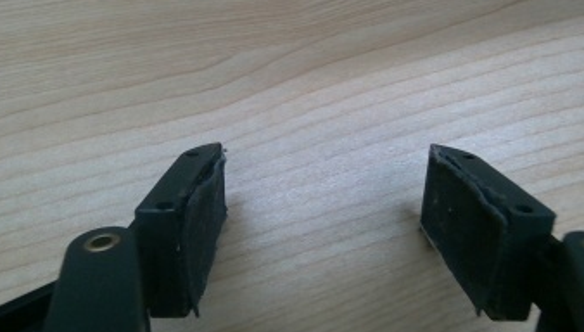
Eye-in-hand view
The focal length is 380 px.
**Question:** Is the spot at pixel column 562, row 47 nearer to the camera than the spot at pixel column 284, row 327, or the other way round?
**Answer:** the spot at pixel column 284, row 327

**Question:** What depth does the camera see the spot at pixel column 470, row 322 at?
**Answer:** 3.9 inches

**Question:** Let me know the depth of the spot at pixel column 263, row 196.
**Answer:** 4.5 inches

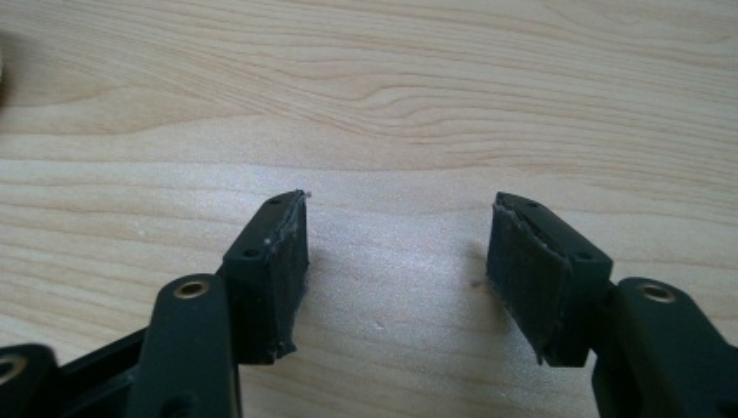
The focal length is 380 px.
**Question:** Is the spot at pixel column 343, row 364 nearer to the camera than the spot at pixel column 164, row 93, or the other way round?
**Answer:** the spot at pixel column 343, row 364

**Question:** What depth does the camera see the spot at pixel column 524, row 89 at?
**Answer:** 5.7 inches

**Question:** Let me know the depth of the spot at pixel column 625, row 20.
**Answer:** 6.5 inches

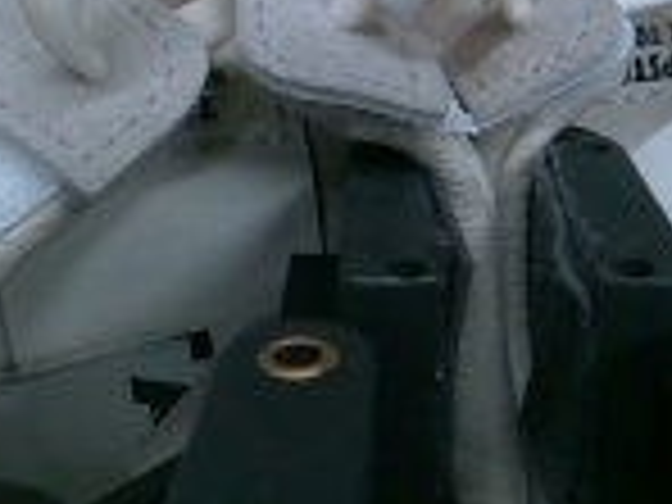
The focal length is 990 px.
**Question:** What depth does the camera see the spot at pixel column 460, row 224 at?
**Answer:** 3.7 inches

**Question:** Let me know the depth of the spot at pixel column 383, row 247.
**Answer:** 3.2 inches

